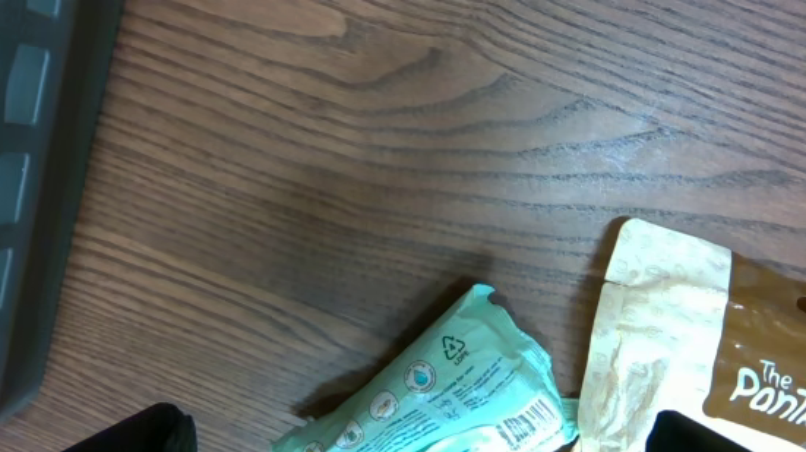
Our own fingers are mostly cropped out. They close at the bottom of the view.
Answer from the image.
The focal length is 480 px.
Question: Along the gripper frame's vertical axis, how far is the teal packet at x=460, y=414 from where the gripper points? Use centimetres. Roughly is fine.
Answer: Down by 7 cm.

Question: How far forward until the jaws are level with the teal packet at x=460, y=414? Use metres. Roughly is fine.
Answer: 0.08 m.

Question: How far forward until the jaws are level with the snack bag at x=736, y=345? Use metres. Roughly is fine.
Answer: 0.07 m.

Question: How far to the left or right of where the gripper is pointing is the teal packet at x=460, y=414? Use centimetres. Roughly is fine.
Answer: Right by 2 cm.

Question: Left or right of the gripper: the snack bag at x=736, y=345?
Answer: Right.

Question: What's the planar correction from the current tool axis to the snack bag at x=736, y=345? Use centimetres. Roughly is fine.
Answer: Right by 12 cm, then down by 3 cm.

